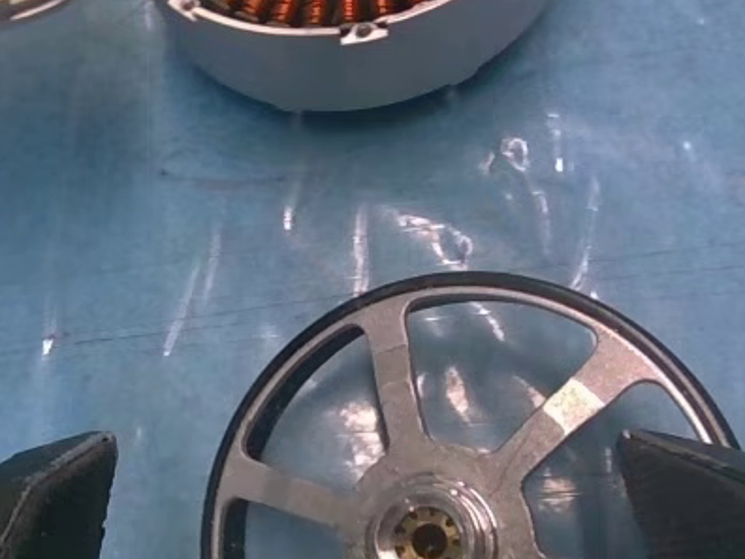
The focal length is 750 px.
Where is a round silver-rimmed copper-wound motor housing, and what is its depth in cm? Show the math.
Position in the image: (301, 19)
Edges: (166, 22), (533, 22)
Span in pixels = 533 − 166 = 367 px
Real span ≈ 7.0 cm
Depth = focal length × real span ÷ span in pixels = 750 × 7.0 ÷ 367 = 14.3 cm
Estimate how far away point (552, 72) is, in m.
0.15
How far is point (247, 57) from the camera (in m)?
0.14
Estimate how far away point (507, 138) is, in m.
0.15
